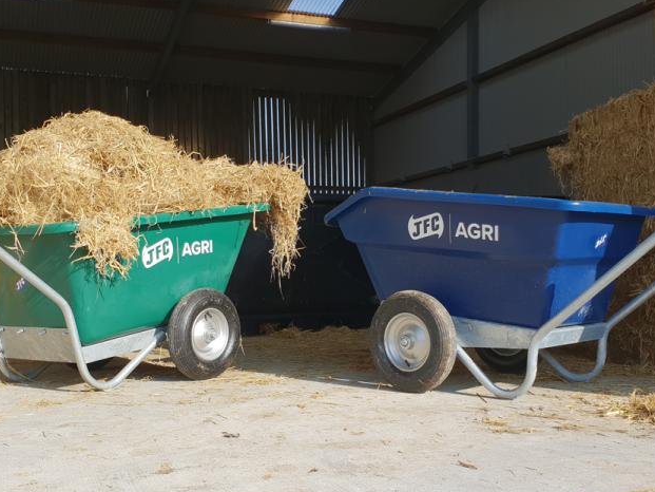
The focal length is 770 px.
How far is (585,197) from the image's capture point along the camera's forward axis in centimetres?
503

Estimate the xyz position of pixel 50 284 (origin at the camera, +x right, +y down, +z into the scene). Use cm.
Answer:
(-135, 19, 379)

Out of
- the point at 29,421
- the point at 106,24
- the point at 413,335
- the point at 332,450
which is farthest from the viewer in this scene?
the point at 106,24

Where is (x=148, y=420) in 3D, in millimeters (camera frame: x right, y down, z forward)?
(-741, 724, 3182)

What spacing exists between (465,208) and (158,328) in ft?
5.82

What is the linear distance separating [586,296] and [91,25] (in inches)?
473

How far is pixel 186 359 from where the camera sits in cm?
413

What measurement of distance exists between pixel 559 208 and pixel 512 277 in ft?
1.50

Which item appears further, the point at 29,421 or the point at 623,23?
the point at 623,23

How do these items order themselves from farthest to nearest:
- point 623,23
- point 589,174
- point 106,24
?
point 106,24
point 623,23
point 589,174

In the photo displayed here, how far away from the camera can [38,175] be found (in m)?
3.81

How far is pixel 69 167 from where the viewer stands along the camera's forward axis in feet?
12.7

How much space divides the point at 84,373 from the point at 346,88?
13.4m

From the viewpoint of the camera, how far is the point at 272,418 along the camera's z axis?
10.5 ft

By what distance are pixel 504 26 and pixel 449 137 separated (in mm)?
2278

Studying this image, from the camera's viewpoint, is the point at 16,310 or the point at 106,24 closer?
the point at 16,310

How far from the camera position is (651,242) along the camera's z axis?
3.28m

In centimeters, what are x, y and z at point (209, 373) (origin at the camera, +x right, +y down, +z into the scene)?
(-65, 70, 423)

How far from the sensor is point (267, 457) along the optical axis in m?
2.56

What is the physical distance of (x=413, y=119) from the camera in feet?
50.2

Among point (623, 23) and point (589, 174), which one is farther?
point (623, 23)

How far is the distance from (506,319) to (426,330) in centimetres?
39

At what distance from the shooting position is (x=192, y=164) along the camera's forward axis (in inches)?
172
